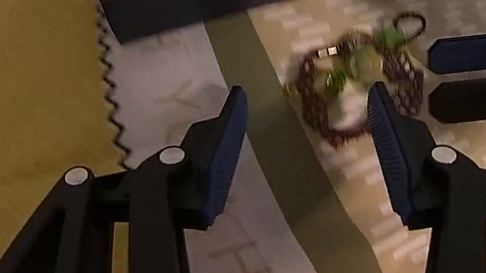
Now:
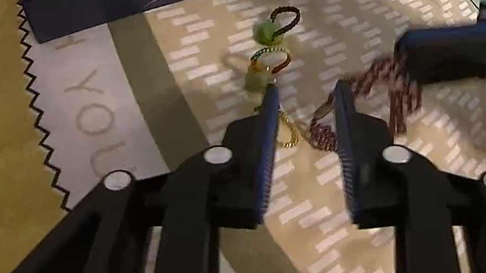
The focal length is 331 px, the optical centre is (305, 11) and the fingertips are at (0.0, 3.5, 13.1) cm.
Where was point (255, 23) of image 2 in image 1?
[374, 28]
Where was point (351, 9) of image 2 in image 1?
[470, 15]
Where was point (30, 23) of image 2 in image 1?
[109, 21]
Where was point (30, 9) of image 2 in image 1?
[110, 6]
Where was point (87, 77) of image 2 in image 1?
[180, 87]
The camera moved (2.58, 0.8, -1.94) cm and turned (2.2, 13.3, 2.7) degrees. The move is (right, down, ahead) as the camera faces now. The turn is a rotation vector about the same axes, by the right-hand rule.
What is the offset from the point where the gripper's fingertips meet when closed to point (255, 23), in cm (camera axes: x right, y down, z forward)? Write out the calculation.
Same point in image 1: (374, 28)
Lens distortion: small
Corrected for the turn = (374, 28) rotated by (-2.2, -13.3, -2.7) degrees = (297, 39)
Shift in x = 297 - 255 = 42 px
Pixels from centre = 297 - 305 = -8 px
Depth = (focal length · move right - pixels from centre · move ahead) / shift = (331 · 2.58 - (-8) · (-1.94)) / 42 = (853.98 - 15.52) / 42 = 838.46 / 42 = 20.0 cm
Right of the camera = (x - centre x) · depth / focal length = (255 - 305) · 20.0 / 331 = -3.0 cm
Down from the camera = (y - centre y) · depth / focal length = (23 - 11) · 20.0 / 331 = 0.7 cm
From the fingertips = (right, down, depth) - fingertips = (-3.0, 0.7, 20.0) - (0.0, 3.5, 13.1) = (-3.0, -2.8, 6.9) cm
Is that point where the fingertips would close? no
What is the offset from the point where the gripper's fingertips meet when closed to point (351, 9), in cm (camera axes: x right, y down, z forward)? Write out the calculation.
Same point in image 1: (470, 15)
Lens distortion: too large to triangulate
Depth ≈ 23.1 cm
Right of the camera = (x - centre x) · depth / focal length = (351 - 305) · 23.1 / 331 = 3.2 cm
Down from the camera = (y - centre y) · depth / focal length = (9 - 11) · 23.1 / 331 = -0.1 cm
From the fingertips = (right, down, depth) - fingertips = (3.2, -0.1, 23.1) - (0.0, 3.5, 13.1) = (3.2, -3.6, 10.0) cm
Is that point where the fingertips would close? no
